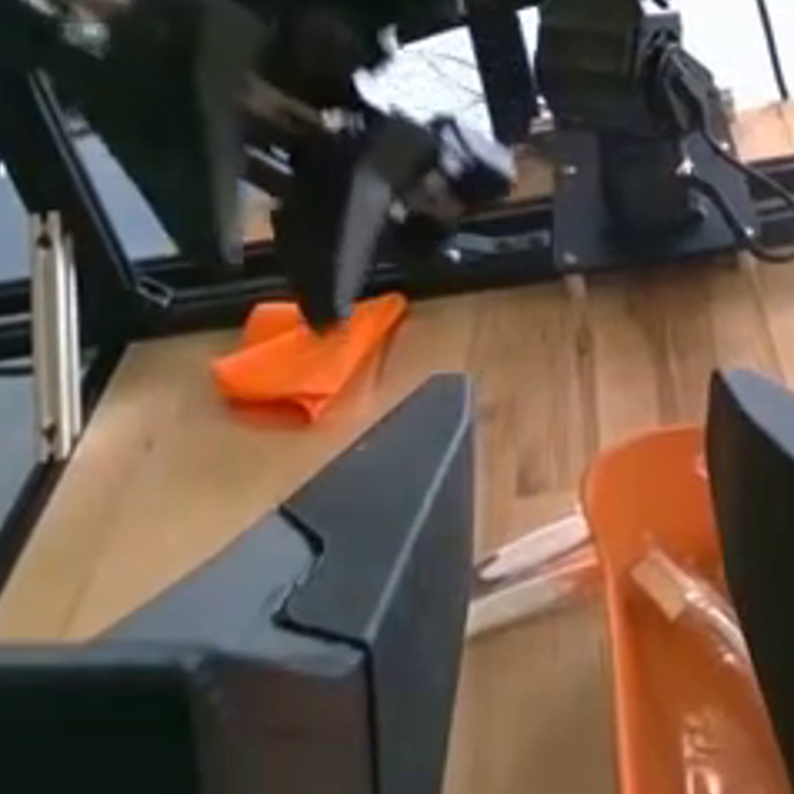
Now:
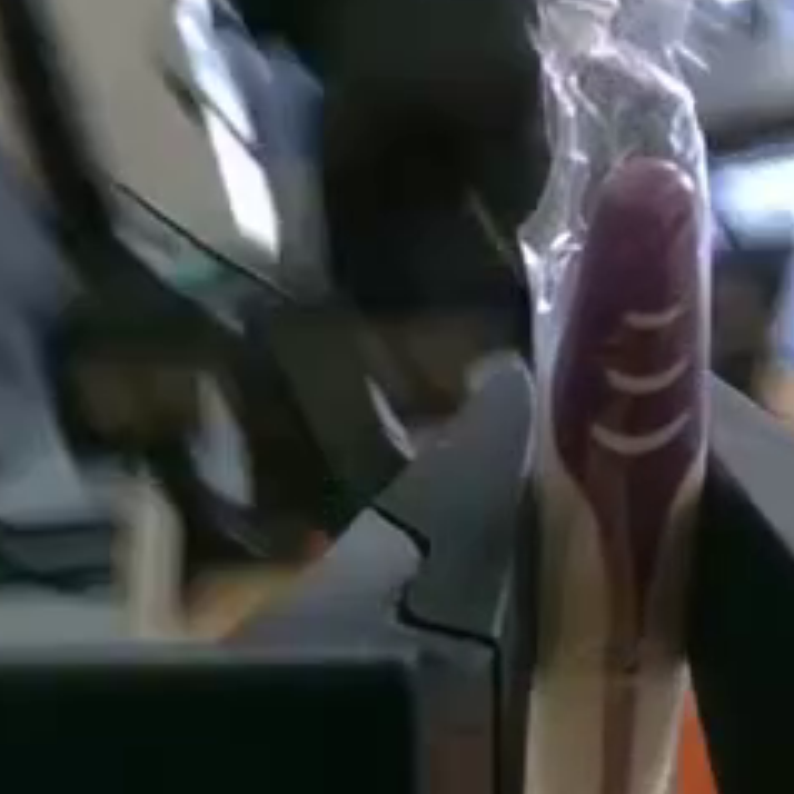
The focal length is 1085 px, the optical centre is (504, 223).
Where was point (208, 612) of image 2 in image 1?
[135, 384]
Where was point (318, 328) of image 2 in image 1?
moved
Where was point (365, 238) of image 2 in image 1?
moved
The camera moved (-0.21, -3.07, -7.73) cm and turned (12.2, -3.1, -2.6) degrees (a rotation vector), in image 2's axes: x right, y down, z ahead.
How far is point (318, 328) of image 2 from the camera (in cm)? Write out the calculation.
In image 1: it moved, so can't triangulate
Depth by eye: about 26.4 cm
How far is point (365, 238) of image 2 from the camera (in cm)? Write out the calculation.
In image 1: it moved, so can't triangulate
Depth by eye: about 27.0 cm
